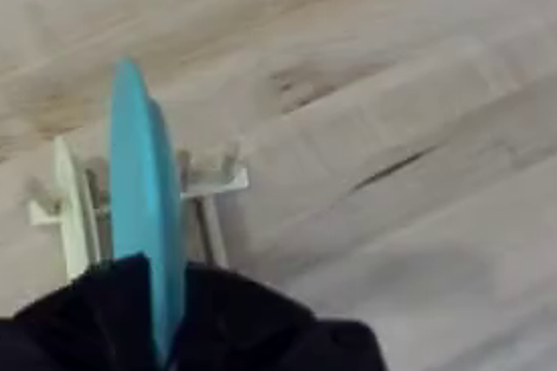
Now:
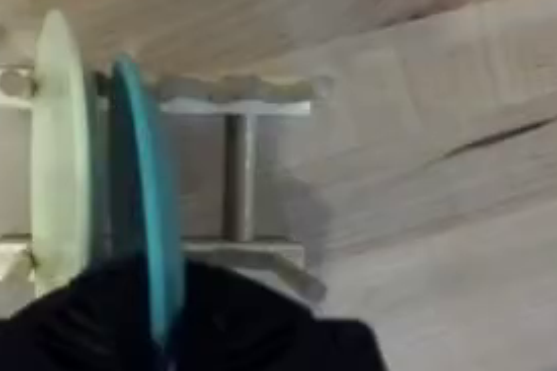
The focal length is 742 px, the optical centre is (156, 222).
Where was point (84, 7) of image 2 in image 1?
[76, 138]
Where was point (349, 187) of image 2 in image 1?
[288, 224]
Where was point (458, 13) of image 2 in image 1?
[333, 95]
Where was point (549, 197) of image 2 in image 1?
[443, 205]
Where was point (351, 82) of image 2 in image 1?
[270, 153]
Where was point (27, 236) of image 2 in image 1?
hidden
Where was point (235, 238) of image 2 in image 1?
hidden
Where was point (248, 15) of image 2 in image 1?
[188, 124]
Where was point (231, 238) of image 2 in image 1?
hidden
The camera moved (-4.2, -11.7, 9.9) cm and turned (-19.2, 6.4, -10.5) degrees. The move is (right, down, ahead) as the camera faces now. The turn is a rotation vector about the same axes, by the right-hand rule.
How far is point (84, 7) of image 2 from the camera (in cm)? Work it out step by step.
Same point in image 1: (76, 138)
Lens distortion: small
With the camera's turn undone = (76, 138) rotated by (19.2, -6.4, 10.5) degrees = (21, -161)
Shift in y = -161 − 7 = -168 px
Pixels from centre = -161 − 222 = -383 px
Depth = (focal length × move down − pixels from centre × move ahead) / shift = (742 × (-11.7) − (-383) × 9.9) / (-168) = (-8681.4 − (-3791.7)) / (-168) = -4889.7 / (-168) = 29.1 cm
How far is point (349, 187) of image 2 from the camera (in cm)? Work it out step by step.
Same point in image 1: (288, 224)
Lens distortion: small
With the camera's turn undone = (288, 224) rotated by (19.2, -6.4, 10.5) degrees = (229, -13)
Shift in y = -13 − 187 = -200 px
Pixels from centre = -13 − 222 = -235 px
Depth = (focal length × move down − pixels from centre × move ahead) / shift = (742 × (-11.7) − (-235) × 9.9) / (-200) = (-8681.4 − (-2326.5)) / (-200) = -6354.9 / (-200) = 31.8 cm
